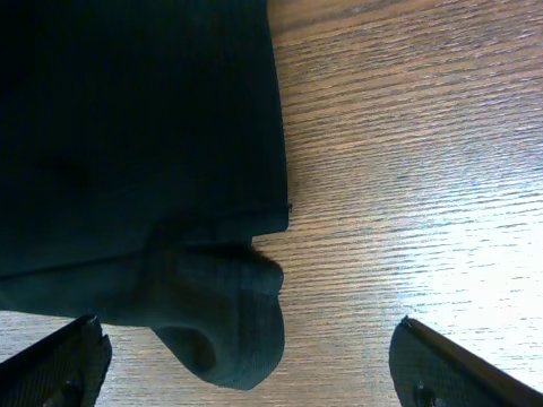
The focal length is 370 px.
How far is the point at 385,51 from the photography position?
12.1 cm

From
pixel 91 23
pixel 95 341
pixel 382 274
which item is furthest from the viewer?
pixel 382 274

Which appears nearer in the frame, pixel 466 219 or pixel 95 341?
pixel 95 341

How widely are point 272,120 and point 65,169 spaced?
84 millimetres

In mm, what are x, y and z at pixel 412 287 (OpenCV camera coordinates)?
(54, 32, 144)

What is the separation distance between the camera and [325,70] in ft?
0.409

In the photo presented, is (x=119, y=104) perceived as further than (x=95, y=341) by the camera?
Yes

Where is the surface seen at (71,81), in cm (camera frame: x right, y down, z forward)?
(-7.3, -4.5, 12.9)

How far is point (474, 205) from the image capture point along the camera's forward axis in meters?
0.133

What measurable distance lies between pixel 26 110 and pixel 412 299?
165mm

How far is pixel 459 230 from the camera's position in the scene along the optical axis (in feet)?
0.445

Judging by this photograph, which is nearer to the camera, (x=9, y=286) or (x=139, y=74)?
(x=139, y=74)

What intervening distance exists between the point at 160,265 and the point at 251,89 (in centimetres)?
7.7

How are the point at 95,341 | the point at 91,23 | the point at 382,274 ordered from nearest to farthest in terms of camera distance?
the point at 95,341 < the point at 91,23 < the point at 382,274

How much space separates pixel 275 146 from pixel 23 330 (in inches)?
5.91

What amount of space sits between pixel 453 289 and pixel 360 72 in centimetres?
8.7

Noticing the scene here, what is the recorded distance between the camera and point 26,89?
0.132 metres

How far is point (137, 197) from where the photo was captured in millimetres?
139

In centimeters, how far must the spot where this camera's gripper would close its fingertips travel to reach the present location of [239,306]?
4.9

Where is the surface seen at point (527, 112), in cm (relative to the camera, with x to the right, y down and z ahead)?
(8.3, -3.0, 12.3)

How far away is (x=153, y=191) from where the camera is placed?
13.7cm

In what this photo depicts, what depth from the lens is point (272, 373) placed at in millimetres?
161

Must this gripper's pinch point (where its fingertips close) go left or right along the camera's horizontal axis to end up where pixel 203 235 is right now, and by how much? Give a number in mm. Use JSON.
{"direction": "left", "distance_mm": 21}

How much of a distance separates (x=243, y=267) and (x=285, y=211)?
2.7 cm

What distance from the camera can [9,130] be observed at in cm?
13.7

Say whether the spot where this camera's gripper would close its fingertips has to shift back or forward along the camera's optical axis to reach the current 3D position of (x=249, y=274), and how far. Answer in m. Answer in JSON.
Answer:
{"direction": "forward", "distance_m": 0.048}

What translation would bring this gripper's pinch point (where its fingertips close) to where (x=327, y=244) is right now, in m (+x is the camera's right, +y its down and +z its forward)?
(0.027, -0.019, 0.047)
